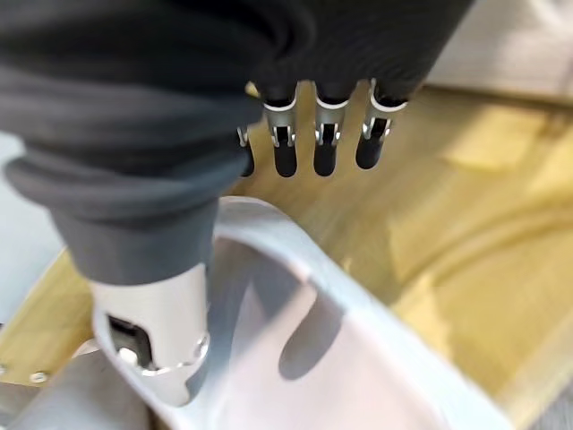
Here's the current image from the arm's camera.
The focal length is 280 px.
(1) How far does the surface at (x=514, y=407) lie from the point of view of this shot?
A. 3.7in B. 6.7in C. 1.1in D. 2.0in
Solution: A.
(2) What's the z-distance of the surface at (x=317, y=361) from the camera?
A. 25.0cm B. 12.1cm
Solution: B.
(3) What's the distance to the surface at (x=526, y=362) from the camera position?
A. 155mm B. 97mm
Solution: B.
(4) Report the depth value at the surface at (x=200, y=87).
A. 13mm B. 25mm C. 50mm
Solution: C.
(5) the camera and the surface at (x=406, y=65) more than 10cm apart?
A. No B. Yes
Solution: A.
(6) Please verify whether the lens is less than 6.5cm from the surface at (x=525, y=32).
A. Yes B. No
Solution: B.
